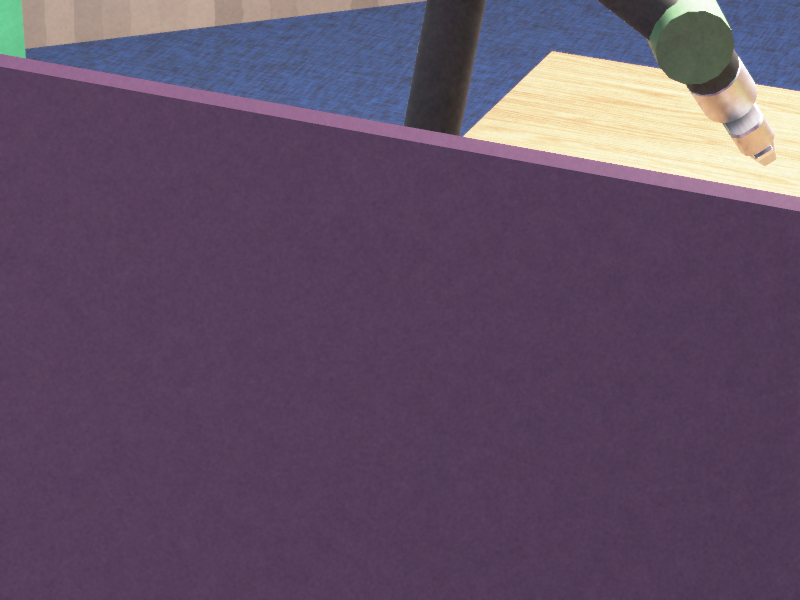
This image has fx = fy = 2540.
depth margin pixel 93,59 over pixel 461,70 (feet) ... 9
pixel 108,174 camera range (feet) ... 6
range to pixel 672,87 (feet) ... 11
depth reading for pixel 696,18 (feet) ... 8
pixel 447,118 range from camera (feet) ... 9
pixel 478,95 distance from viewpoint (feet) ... 17
